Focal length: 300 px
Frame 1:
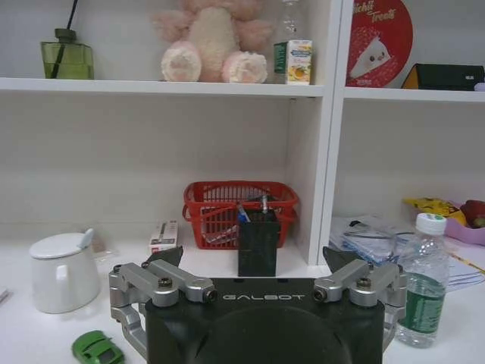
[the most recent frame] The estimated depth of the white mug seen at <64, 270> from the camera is 0.417m.
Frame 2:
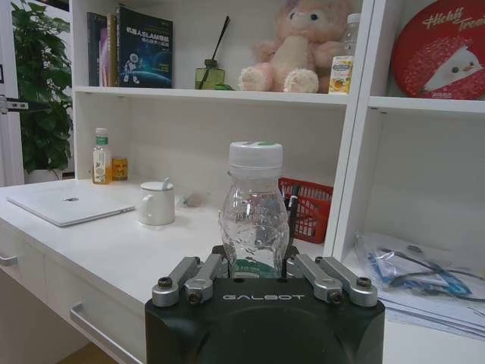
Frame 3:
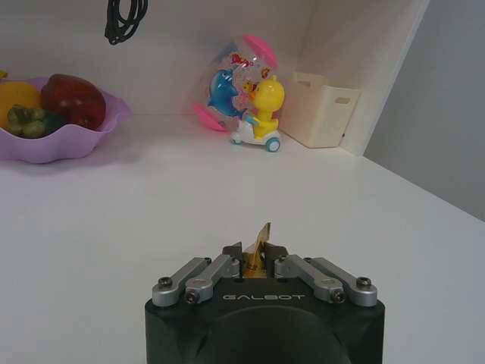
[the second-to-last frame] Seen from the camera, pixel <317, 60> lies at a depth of 0.721m.
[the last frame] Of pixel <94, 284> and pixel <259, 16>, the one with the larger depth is pixel <259, 16>.
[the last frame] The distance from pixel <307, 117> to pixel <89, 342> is 0.513m.
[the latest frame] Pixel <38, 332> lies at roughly 0.189m from the camera.
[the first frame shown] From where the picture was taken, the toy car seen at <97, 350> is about 0.349m away.
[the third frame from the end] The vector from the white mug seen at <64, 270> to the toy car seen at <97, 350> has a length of 0.128m.
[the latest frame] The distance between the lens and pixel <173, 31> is 0.530m.
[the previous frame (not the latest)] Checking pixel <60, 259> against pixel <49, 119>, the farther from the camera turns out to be pixel <49, 119>.
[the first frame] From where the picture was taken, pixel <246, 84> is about 0.493m away.
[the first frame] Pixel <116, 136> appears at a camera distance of 0.729m.
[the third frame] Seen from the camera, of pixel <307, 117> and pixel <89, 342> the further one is pixel <307, 117>.
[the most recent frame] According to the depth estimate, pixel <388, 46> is 0.534m from the camera.
